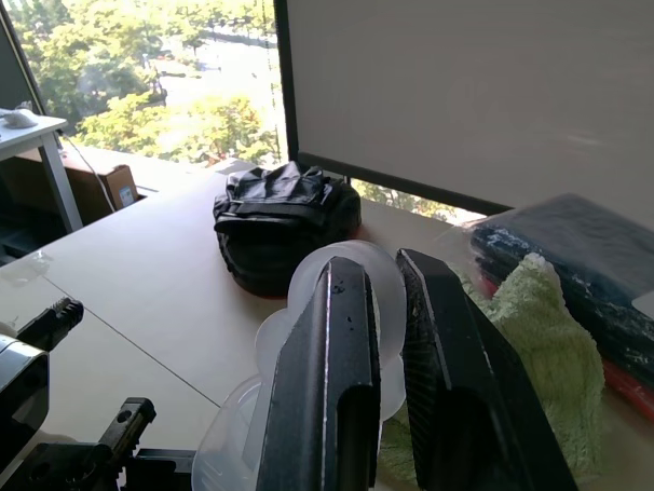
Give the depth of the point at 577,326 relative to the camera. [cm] 32.2cm
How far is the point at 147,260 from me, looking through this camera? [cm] 56.9cm
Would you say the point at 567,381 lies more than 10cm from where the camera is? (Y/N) Y
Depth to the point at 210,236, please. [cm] 61.0cm
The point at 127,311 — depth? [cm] 48.4cm
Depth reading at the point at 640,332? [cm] 32.3cm
